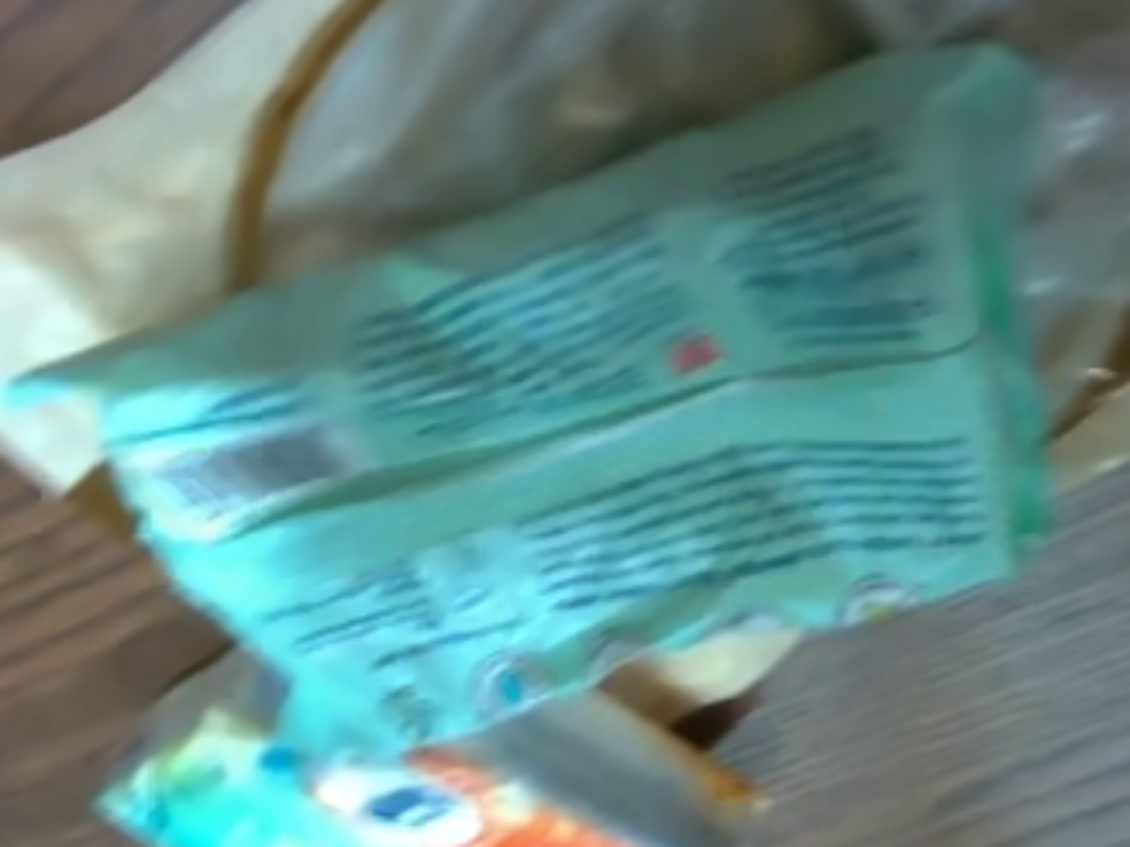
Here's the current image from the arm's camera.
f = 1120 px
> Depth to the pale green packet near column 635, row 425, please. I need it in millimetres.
138 mm.
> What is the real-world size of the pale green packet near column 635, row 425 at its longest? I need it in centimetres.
Best guess, 11.2 cm.
